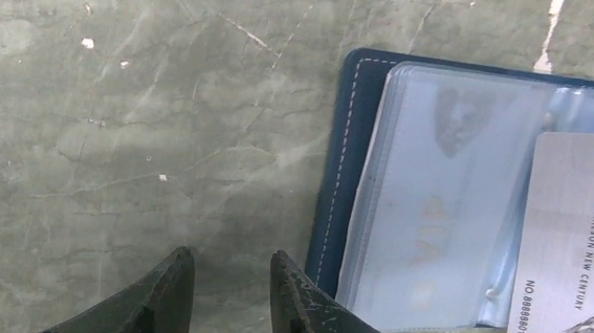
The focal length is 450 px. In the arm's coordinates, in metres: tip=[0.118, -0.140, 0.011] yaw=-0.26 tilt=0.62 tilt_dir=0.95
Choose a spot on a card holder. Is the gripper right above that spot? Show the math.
Card holder: pixel (437, 204)
Going straight down, the gripper lands at: (225, 247)
Offset right in the picture ~ 0.071 m
Offset up in the picture ~ 0.016 m
Picture right, in the arm's axes = (cos(yaw), sin(yaw)) = (cos(-0.26), sin(-0.26)) = (0.966, -0.257)
Picture up, in the arm's axes = (-sin(yaw), cos(yaw)) = (0.257, 0.966)
Move = offset right * picture right + offset up * picture up = 0.071 * (0.966, -0.257) + 0.016 * (0.257, 0.966) = (0.073, -0.003) m
New position = tip + move = (0.118, -0.140) + (0.073, -0.003) = (0.191, -0.143) m
Distance to move = sqrt(0.073**2 + (-0.003)**2) = 0.073 m
Lined up (within 0.02 m)? 0.073 >= 0.02, so no
